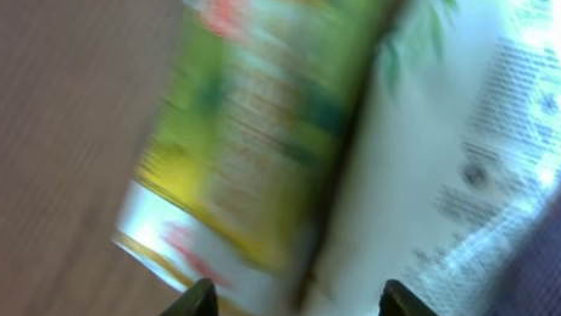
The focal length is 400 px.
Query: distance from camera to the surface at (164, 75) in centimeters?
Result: Seen from the camera, the surface at (164, 75) lies at a depth of 16.3 cm.
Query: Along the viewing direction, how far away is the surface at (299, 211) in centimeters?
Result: From the lens, the surface at (299, 211) is about 13.9 cm away.
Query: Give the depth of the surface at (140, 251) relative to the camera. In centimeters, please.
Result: The distance between the lens and the surface at (140, 251) is 13.9 cm.
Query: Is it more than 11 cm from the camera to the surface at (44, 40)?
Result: Yep
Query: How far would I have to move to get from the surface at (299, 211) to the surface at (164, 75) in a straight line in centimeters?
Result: The distance of the surface at (299, 211) from the surface at (164, 75) is about 7.9 cm.
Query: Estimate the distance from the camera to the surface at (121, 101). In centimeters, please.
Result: The z-distance from the camera to the surface at (121, 101) is 16.8 cm.
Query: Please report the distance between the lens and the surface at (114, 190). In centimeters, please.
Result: From the look of it, the surface at (114, 190) is 17.5 cm from the camera.
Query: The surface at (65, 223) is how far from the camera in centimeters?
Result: The distance from the camera to the surface at (65, 223) comes out to 18.0 cm.
